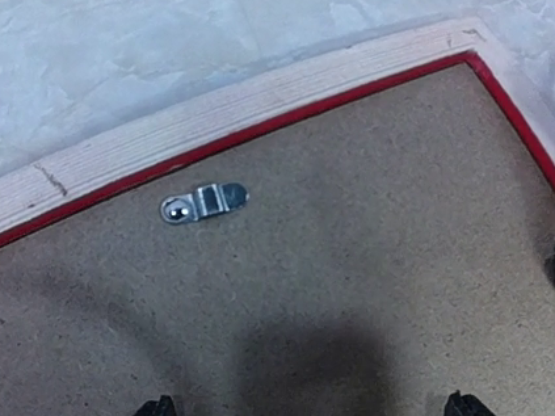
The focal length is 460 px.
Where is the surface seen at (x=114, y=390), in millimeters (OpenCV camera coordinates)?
(-42, 46, 108)

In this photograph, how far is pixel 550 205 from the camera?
143 mm

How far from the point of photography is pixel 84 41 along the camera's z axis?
0.15 meters

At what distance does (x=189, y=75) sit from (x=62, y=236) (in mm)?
68

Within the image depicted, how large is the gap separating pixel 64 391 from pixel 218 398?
0.04m

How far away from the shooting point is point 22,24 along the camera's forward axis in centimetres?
15.0

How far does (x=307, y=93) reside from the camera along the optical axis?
142 millimetres

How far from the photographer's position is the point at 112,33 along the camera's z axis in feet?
0.50

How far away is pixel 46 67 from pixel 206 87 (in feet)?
0.19

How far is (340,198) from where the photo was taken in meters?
0.14

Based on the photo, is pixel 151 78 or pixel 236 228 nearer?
pixel 236 228

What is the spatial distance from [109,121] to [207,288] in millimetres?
63

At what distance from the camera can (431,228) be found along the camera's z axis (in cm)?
13.5

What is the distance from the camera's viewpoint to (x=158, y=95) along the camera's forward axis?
0.481 feet

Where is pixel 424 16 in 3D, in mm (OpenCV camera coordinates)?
(61, -81, 178)

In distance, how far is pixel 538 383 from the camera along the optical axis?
12.1 centimetres

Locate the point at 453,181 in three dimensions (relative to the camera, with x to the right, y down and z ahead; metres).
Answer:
(0.056, -0.008, 0.141)

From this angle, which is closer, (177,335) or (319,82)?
(177,335)

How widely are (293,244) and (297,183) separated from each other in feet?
0.06

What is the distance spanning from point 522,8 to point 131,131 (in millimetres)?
191
